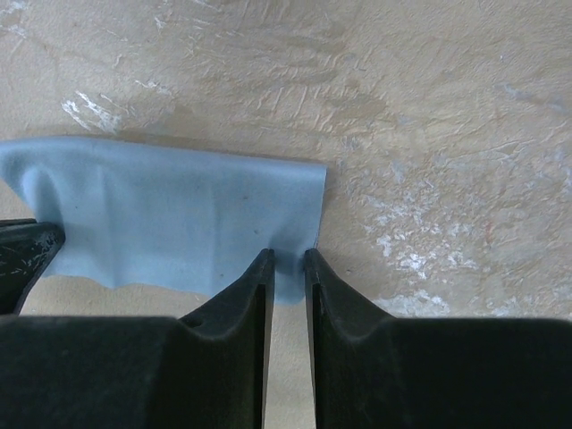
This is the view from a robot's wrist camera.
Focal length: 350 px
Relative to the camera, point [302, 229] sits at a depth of 14.5 cm.
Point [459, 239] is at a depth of 14.3 cm.
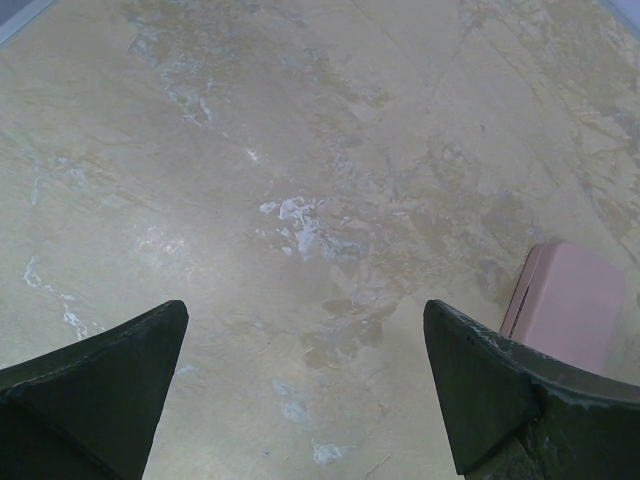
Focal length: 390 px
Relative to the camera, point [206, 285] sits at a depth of 25.2 cm.
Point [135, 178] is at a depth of 24.9 cm.
